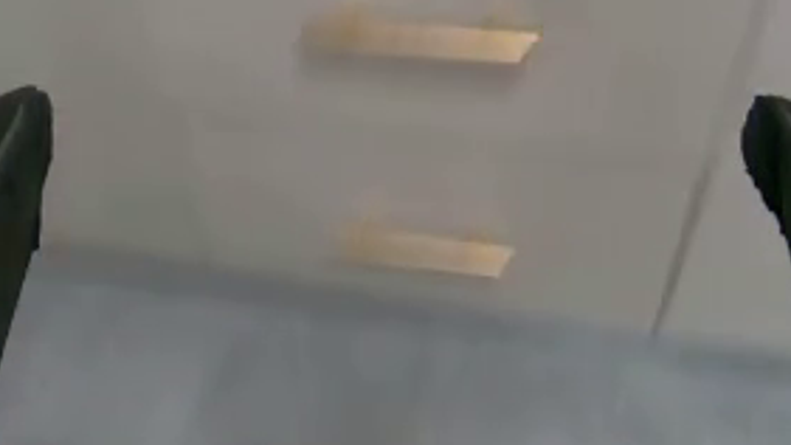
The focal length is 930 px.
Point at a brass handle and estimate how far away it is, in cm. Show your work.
Location: (350, 32)
Opposite edges: (308, 25), (529, 52)
Span in pixels = √((529 - 308)² + (52 - 25)²) = 223 px
Actual span ≈ 15.0 cm
Depth = focal length × actual span / span in pixels = 930 × 15.0 / 223 = 62.6 cm
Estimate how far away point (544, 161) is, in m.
0.69
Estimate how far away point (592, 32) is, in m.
0.60
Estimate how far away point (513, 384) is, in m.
0.82
